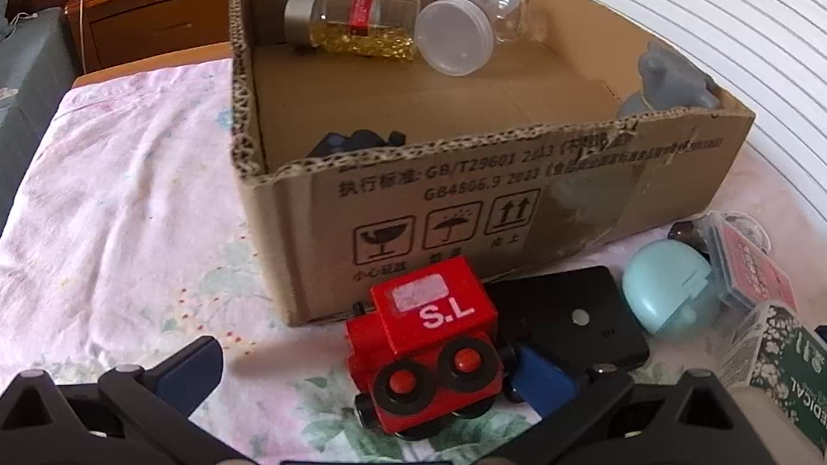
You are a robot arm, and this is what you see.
Query: Is the red toy engine at (x=425, y=361) narrow enough for the fingers, given they open to 2.7 centimeters?
Result: No
Query: Image question: is the cardboard box at (x=517, y=170) up or down from the red toy engine at (x=425, y=361)?
Result: Up
